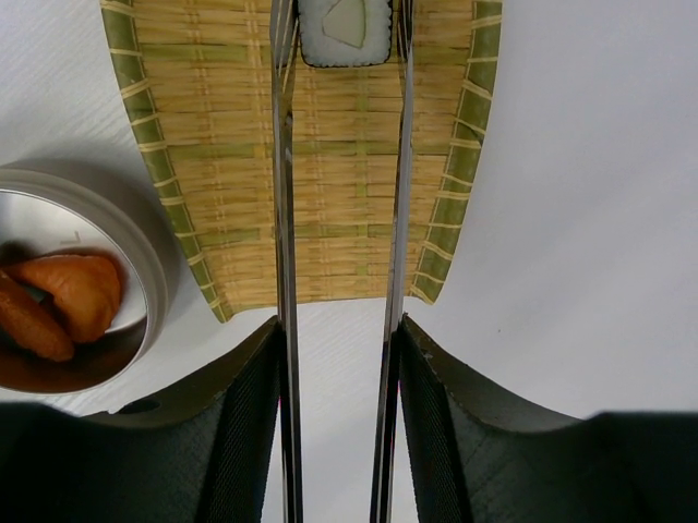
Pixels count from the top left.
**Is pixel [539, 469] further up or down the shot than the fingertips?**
Down

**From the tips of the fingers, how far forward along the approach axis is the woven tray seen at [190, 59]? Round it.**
Approx. 5 in

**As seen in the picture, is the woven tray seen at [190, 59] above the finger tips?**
Yes

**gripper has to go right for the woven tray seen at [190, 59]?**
No

